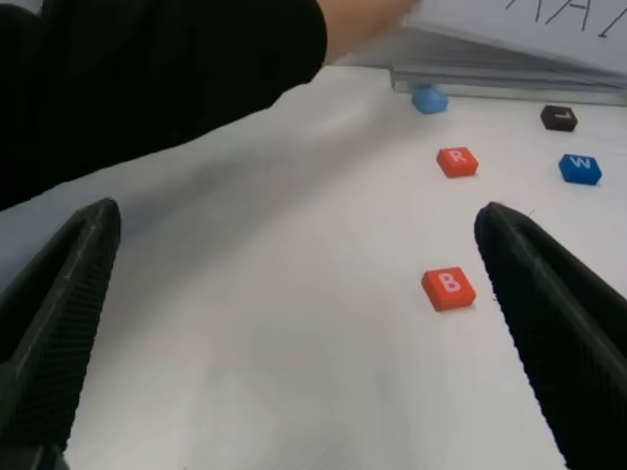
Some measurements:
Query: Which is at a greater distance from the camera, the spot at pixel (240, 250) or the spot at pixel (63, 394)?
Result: The spot at pixel (240, 250)
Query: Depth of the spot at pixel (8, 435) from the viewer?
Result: 6.3 cm
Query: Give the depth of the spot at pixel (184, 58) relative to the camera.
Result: 29.5 cm
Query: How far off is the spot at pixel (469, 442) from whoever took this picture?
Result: 31.3 cm
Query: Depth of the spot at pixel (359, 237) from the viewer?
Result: 43.0 cm
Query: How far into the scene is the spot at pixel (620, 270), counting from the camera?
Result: 43.9 cm
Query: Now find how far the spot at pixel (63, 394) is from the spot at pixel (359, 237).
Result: 35.8 cm
